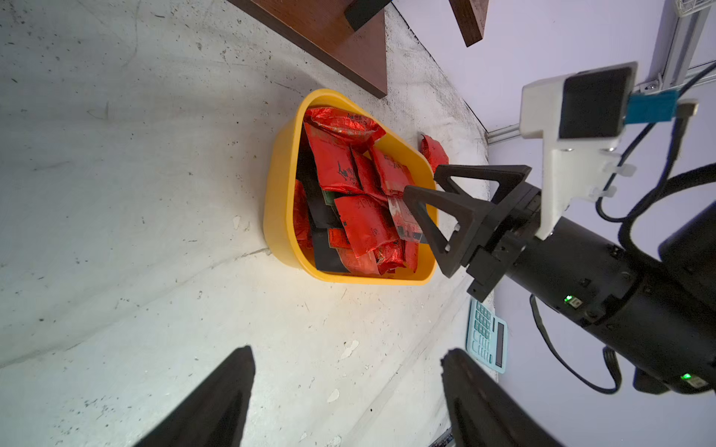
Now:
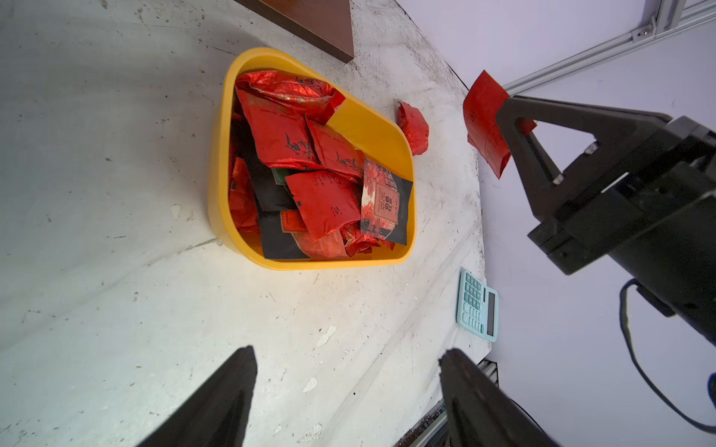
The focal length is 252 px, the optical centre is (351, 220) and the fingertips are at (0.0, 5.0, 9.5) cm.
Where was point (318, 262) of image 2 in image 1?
[354, 277]
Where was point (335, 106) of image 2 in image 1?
[376, 139]
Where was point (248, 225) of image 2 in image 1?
[300, 239]
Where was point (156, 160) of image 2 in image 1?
[225, 176]
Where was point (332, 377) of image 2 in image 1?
[352, 391]
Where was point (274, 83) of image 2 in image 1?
[330, 118]
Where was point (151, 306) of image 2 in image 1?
[211, 305]
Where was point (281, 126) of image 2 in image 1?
[334, 155]
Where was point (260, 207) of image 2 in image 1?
[314, 224]
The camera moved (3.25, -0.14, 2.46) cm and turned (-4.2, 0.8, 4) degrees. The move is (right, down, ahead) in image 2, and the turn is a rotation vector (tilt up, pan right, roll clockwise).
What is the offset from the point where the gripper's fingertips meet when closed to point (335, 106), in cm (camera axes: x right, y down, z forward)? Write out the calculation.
Same point in image 1: (376, 139)
Lens distortion: small
Without the rotation = (376, 139) rotated by (4.2, -0.8, -4) degrees = (367, 117)
Parallax in x = 367 - 335 = 32 px
Pixels from centre = 367 - 351 = 16 px
Depth = (focal length * move right - pixels from centre * move ahead) / parallax = (252 * 3.25 - 16 * 2.46) / 32 = (819 - 39.36) / 32 = 779.64 / 32 = 24.4 cm
Right of the camera: about -1.6 cm
Down from the camera: about -10.4 cm
From the fingertips = (right, down, depth) - fingertips = (-1.6, -10.4, 24.4) - (0.0, 5.0, 9.5) = (-1.6, -15.4, 14.9) cm
Would closing now pinch that exact spot? no
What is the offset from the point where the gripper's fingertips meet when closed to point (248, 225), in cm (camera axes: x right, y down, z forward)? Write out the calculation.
Same point in image 1: (300, 239)
Lens distortion: small
Without the rotation = (300, 239) rotated by (4.2, -0.8, -4) degrees = (297, 224)
Parallax in x = 297 - 248 = 49 px
Pixels from centre = 297 - 351 = -54 px
Depth = (focal length * move right - pixels from centre * move ahead) / parallax = (252 * 3.25 - (-54) * 2.46) / 49 = (819 - (-132.84)) / 49 = 951.84 / 49 = 19.4 cm
Right of the camera = (x - centre x) * depth / focal length = (248 - 351) * 19.4 / 252 = -7.9 cm
Down from the camera = (y - centre y) * depth / focal length = (225 - 220) * 19.4 / 252 = 0.4 cm
From the fingertips = (right, down, depth) - fingertips = (-7.9, 0.4, 19.4) - (0.0, 5.0, 9.5) = (-7.9, -4.6, 9.9) cm
Would closing now pinch that exact spot? no
